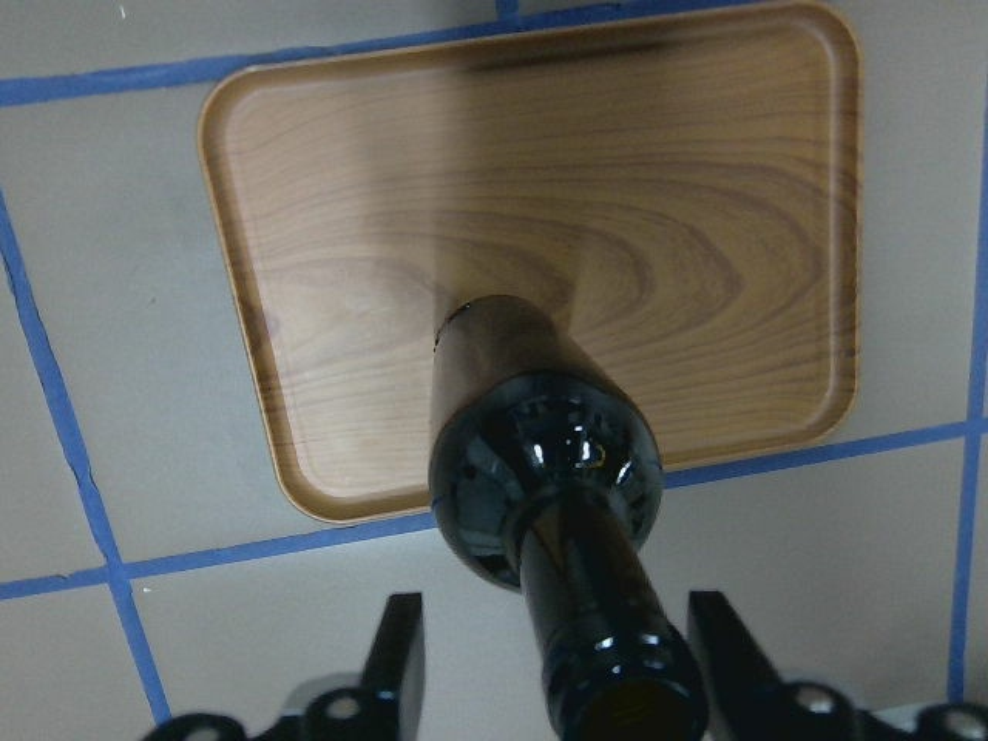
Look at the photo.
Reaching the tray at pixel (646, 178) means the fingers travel six centimetres right, thirteen centimetres up and twenty centimetres forward.
